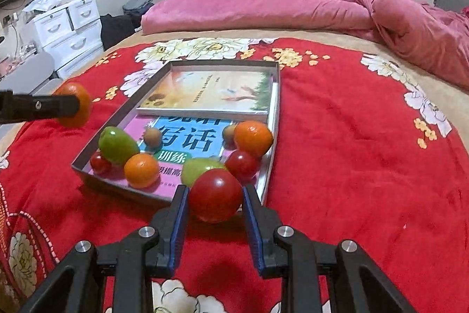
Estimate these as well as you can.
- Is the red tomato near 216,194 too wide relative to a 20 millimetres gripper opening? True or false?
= true
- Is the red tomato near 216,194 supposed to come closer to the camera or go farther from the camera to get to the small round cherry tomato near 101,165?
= farther
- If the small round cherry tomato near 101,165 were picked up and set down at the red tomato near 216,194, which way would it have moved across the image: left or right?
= right
